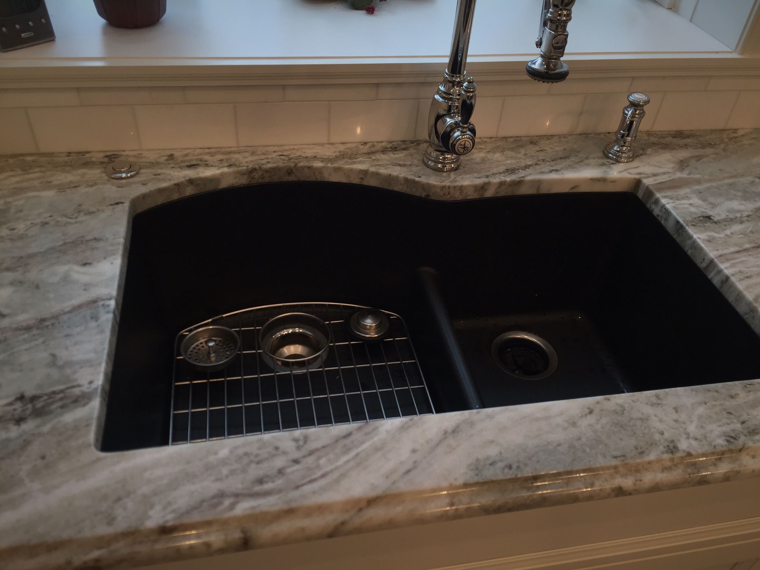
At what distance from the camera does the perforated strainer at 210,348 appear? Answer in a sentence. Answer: The distance from the camera to the perforated strainer at 210,348 is 1.3m.
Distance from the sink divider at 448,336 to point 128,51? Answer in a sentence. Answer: The segment joining point 128,51 and the sink divider at 448,336 has a length of 0.6m.
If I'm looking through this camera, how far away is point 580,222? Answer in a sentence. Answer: The camera sees point 580,222 at a depth of 1.4m.
